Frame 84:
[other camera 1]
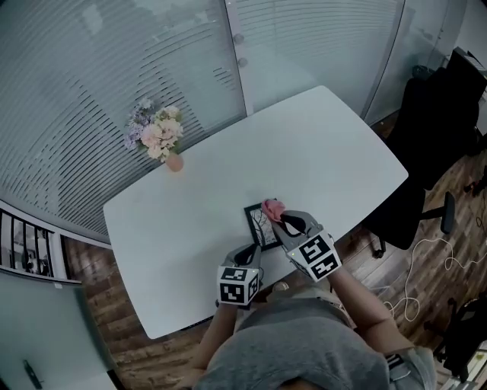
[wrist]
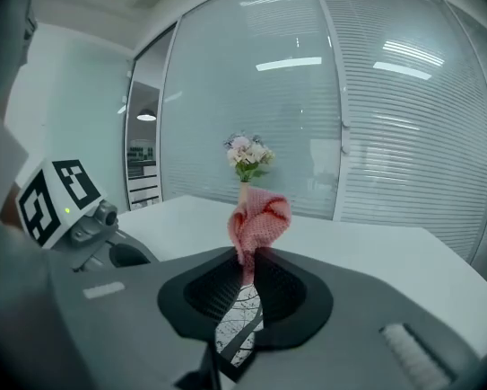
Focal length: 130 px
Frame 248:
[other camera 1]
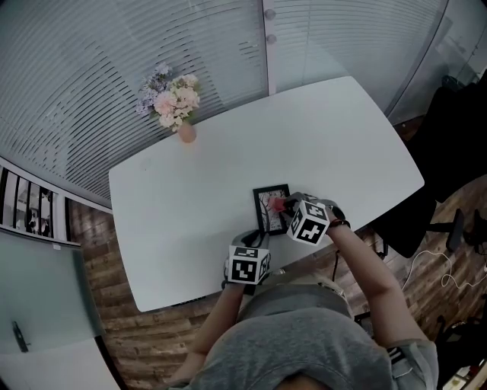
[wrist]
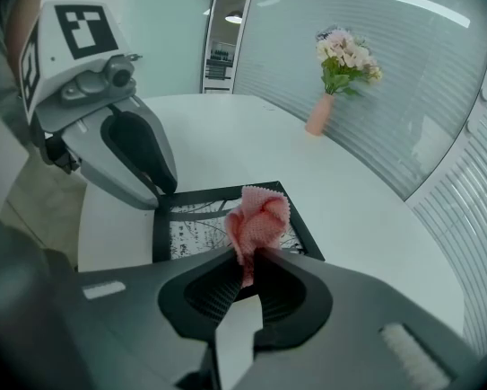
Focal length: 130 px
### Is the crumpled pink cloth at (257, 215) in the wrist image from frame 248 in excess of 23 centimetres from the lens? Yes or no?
no

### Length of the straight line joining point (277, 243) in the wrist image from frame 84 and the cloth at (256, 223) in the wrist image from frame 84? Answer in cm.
In the real scene, point (277, 243) in the wrist image from frame 84 and the cloth at (256, 223) in the wrist image from frame 84 are separated by 28.1 centimetres, point to point.

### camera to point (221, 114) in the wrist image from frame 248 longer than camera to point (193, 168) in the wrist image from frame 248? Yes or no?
yes

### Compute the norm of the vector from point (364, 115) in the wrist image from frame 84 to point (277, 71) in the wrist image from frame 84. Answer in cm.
Measured point to point, point (364, 115) in the wrist image from frame 84 and point (277, 71) in the wrist image from frame 84 are 39.7 centimetres apart.

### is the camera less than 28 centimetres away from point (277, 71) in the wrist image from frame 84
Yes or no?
no

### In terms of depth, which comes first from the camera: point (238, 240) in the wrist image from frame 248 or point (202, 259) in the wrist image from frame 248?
Weighing point (238, 240) in the wrist image from frame 248 against point (202, 259) in the wrist image from frame 248 for camera distance, the nearer is point (202, 259) in the wrist image from frame 248.

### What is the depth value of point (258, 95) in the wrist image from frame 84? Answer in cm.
Measured from the camera, point (258, 95) in the wrist image from frame 84 is 49.0 centimetres away.

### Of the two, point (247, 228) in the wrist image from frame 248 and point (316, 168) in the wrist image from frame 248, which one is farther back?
Looking at point (247, 228) in the wrist image from frame 248 and point (316, 168) in the wrist image from frame 248, the one further back is point (316, 168) in the wrist image from frame 248.

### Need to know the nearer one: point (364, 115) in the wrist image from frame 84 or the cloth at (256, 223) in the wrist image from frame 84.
Of the two, point (364, 115) in the wrist image from frame 84 and the cloth at (256, 223) in the wrist image from frame 84, the one nearest the camera is the cloth at (256, 223) in the wrist image from frame 84.

